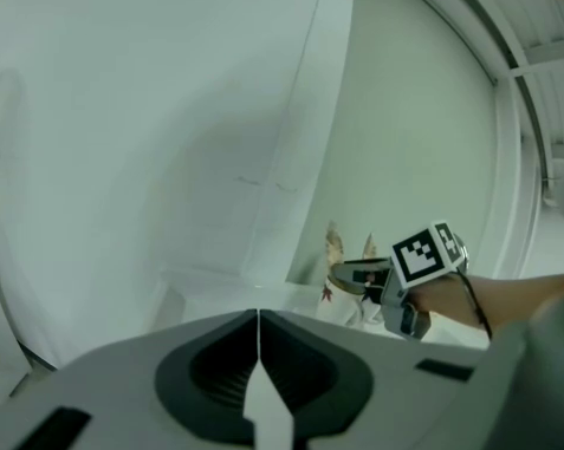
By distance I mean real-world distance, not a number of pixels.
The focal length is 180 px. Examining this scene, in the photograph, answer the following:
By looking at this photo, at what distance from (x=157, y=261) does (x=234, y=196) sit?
206 millimetres

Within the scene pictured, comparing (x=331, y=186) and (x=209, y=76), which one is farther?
(x=331, y=186)

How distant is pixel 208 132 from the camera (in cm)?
28.3

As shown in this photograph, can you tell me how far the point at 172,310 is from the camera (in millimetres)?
243

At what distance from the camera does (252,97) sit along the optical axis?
0.939 feet

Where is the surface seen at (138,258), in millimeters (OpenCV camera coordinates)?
(-289, 69, 294)

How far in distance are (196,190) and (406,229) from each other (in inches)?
29.01

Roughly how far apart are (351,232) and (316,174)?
12.03 inches

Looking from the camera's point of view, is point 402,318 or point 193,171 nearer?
point 402,318

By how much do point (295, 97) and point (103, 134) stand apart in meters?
0.387

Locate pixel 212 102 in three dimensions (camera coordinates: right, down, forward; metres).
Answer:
(-0.122, -0.226, 0.271)

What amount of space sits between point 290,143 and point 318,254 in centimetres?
35.6

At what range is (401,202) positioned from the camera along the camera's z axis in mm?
610

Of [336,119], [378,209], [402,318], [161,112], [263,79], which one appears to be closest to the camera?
[402,318]

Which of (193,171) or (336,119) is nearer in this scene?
(193,171)

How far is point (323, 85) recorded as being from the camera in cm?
31.0

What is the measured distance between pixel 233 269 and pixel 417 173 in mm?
745

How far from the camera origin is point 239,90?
0.910 feet

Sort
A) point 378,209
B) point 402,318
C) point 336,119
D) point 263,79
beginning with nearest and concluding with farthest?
point 402,318 → point 263,79 → point 336,119 → point 378,209

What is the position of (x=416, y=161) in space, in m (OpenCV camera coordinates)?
(0.528, -0.243, 0.598)

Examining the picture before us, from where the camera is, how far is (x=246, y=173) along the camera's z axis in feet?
1.032

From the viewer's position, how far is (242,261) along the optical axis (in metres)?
0.348

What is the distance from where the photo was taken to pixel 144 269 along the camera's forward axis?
301mm
